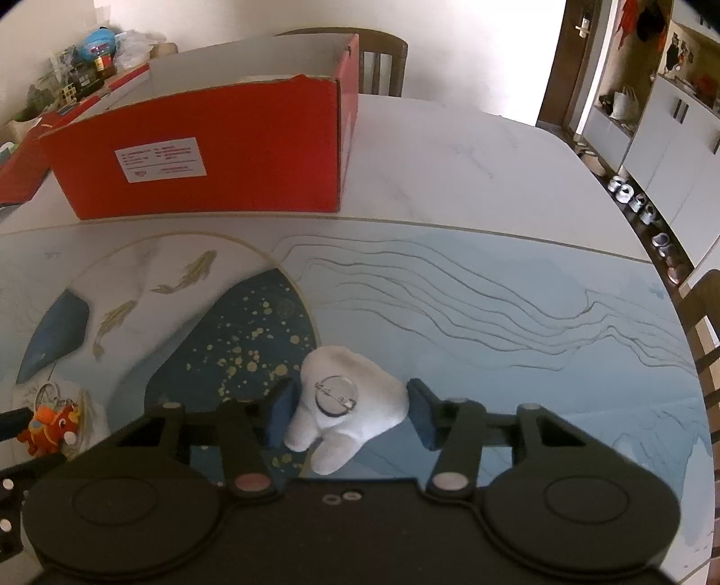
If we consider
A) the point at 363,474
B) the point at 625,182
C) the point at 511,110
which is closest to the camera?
the point at 363,474

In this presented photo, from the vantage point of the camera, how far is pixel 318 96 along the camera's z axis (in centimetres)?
16.7

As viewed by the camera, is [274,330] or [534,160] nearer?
[274,330]

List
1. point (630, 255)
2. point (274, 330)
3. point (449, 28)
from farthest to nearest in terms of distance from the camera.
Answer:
point (449, 28)
point (630, 255)
point (274, 330)

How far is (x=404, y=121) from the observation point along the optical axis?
0.355 metres

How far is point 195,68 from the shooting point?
30.3 centimetres

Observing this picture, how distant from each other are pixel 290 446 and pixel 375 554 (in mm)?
88

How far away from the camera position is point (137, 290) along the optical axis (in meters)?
0.205

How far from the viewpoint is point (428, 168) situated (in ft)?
0.958

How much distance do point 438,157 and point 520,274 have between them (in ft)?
0.519

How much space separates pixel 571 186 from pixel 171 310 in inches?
15.74

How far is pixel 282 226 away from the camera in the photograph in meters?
0.240

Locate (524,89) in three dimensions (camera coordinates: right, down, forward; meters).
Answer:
(0.585, -0.739, 0.849)

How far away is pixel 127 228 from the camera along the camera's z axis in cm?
24.5

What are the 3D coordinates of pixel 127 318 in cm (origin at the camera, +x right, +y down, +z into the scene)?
(-15.2, 0.7, 19.1)

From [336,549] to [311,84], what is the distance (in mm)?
204

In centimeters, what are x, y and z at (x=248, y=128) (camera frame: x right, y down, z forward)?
(-6.7, -11.5, 18.5)

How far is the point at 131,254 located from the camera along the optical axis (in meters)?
0.226

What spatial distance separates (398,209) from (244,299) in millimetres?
135

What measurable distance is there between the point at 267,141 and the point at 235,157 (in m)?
0.029

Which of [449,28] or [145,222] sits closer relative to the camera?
[145,222]

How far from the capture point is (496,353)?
0.181 m

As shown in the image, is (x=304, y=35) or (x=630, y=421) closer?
(x=630, y=421)
